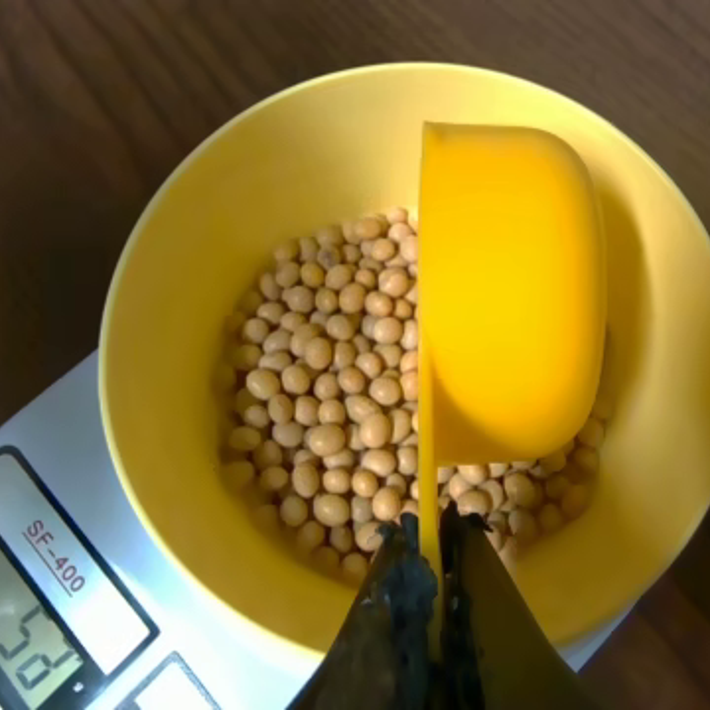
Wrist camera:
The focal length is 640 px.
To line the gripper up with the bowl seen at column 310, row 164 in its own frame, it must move 0.05 m up.
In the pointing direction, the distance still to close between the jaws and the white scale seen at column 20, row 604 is 0.05 m.
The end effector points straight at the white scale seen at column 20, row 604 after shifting 0.10 m left and 0.06 m down.
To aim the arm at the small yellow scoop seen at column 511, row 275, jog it 0.01 m right and 0.04 m up.
